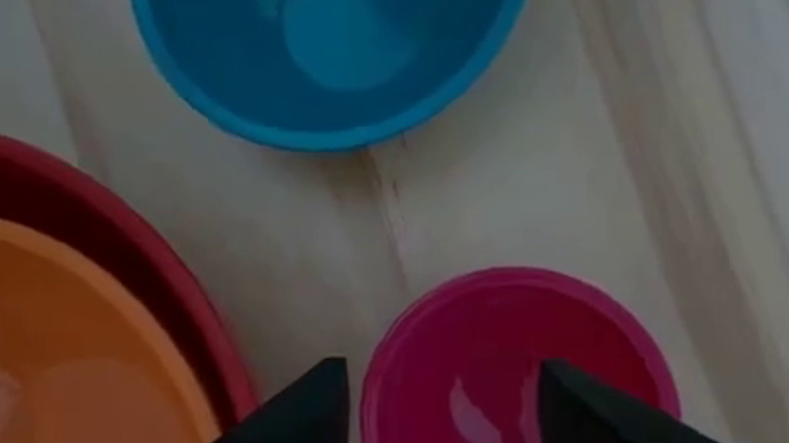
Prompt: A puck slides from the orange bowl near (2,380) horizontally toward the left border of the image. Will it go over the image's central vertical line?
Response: no

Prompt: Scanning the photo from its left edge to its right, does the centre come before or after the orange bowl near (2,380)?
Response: after

